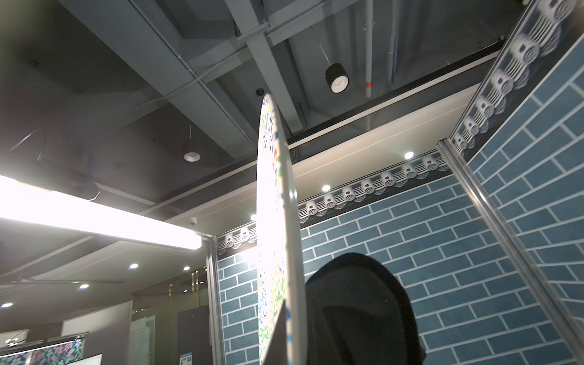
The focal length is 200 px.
1. How far is the surface at column 530, row 278 from me, looking through this camera?
55.2 centimetres, roughly.
2. ok so the surface at column 304, row 19 and the surface at column 533, row 241, which one is further away from the camera in this shot
The surface at column 304, row 19 is further away.
3. Tell me the distance between the camera and the surface at column 259, row 46.
148.1 centimetres from the camera.
4. At what distance from the camera does the surface at column 461, row 175 appear?
It's 66.9 centimetres away.
